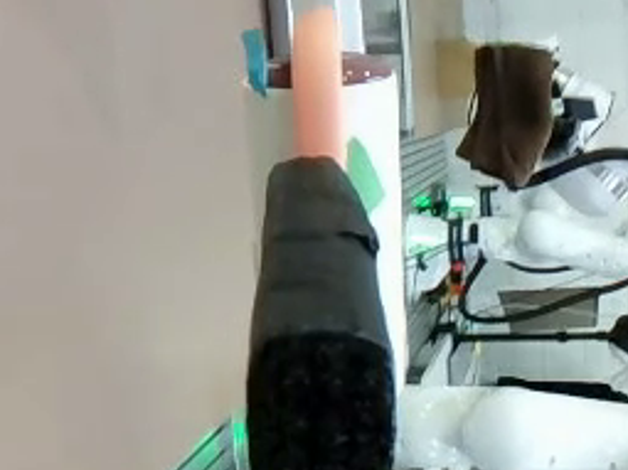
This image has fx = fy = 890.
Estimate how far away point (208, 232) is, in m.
0.702
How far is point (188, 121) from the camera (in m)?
0.659
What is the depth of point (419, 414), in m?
1.153
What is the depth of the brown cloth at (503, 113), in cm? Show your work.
True size ≈ 8.3 cm
Endpoints: (477, 108), (552, 123)
Apparent size = √((552 − 477)² + (123 − 108)²) = 76 px
Depth = focal length × true size ÷ apparent size = 890 × 8.3 ÷ 76 = 97.2 cm
